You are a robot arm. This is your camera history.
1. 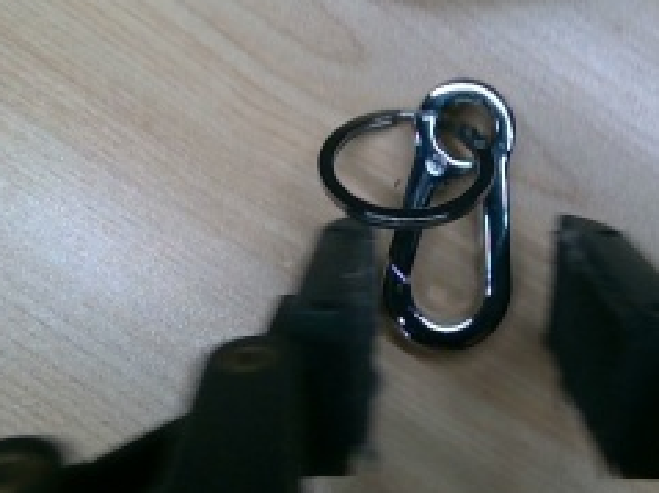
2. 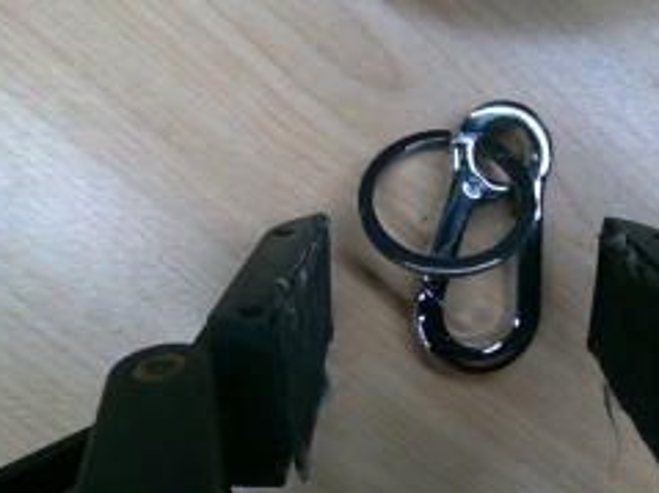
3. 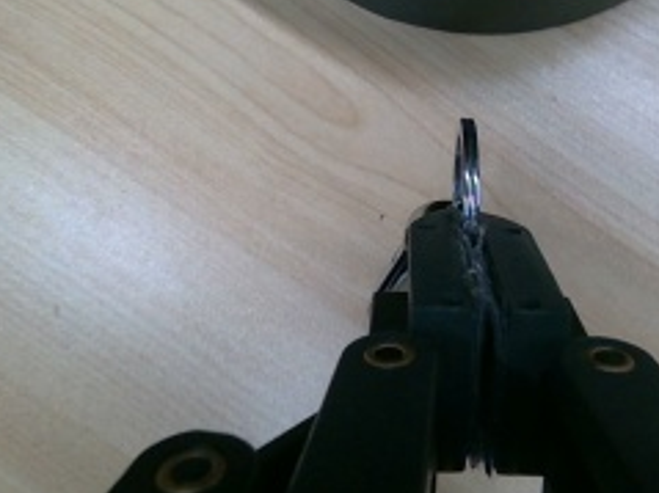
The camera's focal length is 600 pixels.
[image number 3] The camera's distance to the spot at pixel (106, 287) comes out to 16 cm.
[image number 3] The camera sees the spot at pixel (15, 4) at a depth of 17 cm.
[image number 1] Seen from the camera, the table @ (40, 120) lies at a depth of 12 cm.
